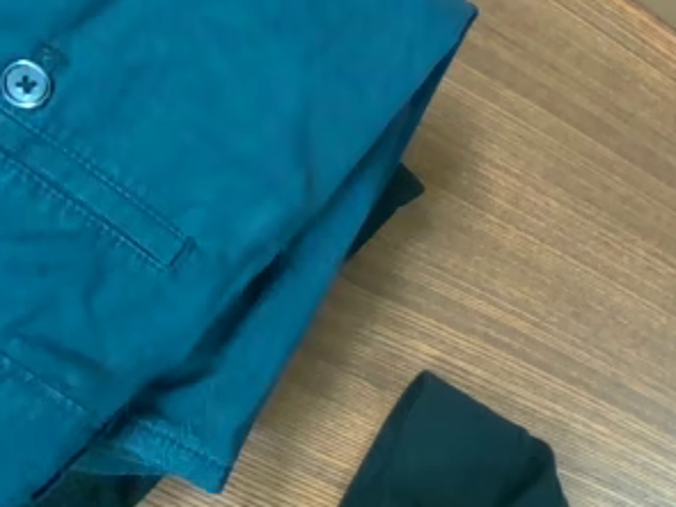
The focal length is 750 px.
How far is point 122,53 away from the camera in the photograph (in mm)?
267

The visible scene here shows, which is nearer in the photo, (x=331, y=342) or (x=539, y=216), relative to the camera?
(x=331, y=342)

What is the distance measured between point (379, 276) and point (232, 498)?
0.415 ft

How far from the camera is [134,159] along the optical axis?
0.877 ft

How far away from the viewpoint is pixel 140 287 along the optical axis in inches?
10.38

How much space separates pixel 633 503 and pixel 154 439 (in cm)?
26.0

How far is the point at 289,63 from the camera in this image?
271mm

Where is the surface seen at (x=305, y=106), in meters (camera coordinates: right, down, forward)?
(-0.010, -0.052, 0.271)

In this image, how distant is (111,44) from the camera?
0.267m

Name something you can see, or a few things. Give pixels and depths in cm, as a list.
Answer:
- folded blue garment (30, 143): 26.6 cm

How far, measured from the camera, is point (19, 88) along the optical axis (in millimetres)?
265

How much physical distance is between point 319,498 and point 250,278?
138mm

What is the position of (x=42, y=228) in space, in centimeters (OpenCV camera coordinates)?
(-9.5, -0.8, 26.3)

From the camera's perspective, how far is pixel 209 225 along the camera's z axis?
266mm

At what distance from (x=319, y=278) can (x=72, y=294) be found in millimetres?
83

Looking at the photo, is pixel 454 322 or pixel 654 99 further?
pixel 654 99

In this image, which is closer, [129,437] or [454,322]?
[129,437]

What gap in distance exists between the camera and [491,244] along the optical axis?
0.397 meters
